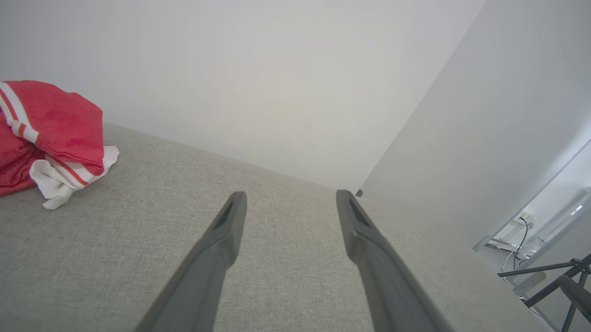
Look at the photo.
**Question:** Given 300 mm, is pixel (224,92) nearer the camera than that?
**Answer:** No

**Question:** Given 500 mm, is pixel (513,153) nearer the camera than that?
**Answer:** No

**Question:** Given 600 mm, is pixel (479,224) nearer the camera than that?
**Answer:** No

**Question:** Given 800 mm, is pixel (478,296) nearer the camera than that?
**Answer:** Yes

